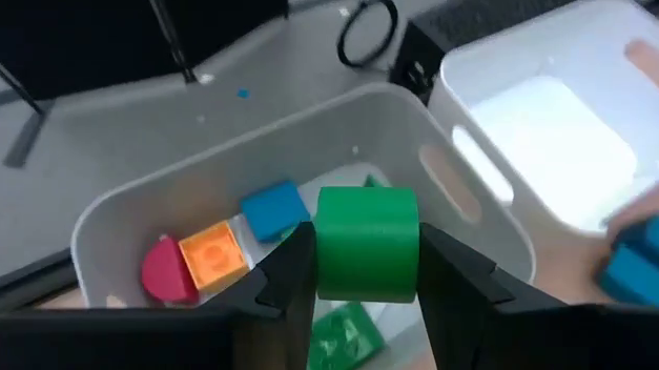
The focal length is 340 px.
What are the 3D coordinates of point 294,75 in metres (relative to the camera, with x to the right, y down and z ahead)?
(-0.135, -0.426, 1.320)

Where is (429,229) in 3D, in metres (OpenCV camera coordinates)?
(0.029, 0.013, 0.098)

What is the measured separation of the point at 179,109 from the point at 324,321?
1188 millimetres

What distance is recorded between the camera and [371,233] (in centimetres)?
9.1

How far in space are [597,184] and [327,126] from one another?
23.8 cm

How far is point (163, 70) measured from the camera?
3.958 feet

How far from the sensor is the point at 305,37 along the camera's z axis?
1.414 m

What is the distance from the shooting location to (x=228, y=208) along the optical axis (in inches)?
8.79

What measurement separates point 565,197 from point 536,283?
3.18 inches

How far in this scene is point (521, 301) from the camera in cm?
6.1

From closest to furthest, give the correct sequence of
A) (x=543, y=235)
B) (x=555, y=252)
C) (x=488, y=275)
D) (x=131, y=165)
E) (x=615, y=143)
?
1. (x=488, y=275)
2. (x=543, y=235)
3. (x=555, y=252)
4. (x=615, y=143)
5. (x=131, y=165)

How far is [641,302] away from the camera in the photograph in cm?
22.8

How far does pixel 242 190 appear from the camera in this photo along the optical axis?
217mm

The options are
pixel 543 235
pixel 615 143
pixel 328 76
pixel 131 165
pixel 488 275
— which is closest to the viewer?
pixel 488 275

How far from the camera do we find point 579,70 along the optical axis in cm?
31.1

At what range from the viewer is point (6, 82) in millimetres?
1022

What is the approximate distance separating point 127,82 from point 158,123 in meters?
0.193

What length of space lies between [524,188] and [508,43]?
12.8 cm

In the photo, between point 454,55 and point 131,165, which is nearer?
point 454,55

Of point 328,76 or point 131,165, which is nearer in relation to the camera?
point 131,165

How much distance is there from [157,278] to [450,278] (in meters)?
0.170

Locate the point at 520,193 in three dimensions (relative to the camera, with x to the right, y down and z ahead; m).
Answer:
(0.108, 0.005, 0.191)

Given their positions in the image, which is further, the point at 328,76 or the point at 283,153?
the point at 328,76
